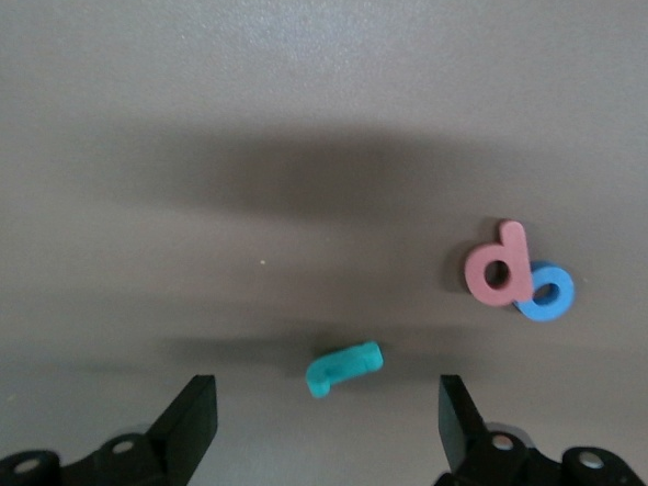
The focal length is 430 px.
Q1. how far forward along the gripper's pointing direction is the pink letter relative to the finger tips
(in cm) Leave out the unit.
A1. 0.7

Q2. what's the side-to-side gap from the fingers to the pink letter
(in cm) Leave out the unit. Use signs: + is right.
A2. 7.5

